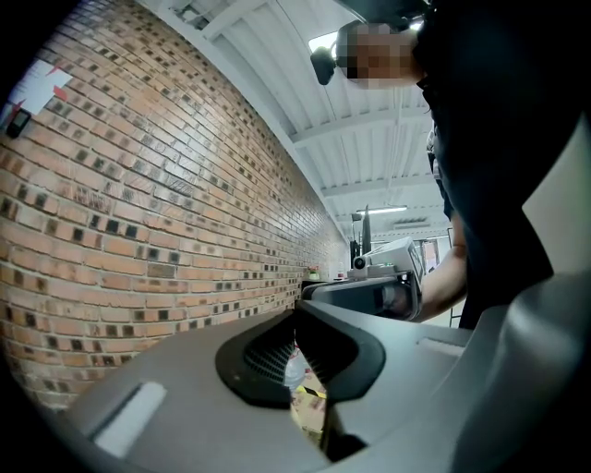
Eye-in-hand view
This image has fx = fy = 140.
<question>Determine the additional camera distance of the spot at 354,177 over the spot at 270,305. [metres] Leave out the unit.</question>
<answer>1.39</answer>
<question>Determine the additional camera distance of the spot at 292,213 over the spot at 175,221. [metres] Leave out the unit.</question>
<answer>0.98</answer>
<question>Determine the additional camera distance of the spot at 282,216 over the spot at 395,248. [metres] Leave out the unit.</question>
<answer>1.11</answer>
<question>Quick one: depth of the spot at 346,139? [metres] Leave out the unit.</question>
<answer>1.59</answer>
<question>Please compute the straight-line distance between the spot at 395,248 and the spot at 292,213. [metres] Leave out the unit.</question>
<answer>1.34</answer>
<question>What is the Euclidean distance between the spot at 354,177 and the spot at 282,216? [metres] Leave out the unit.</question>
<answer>1.92</answer>
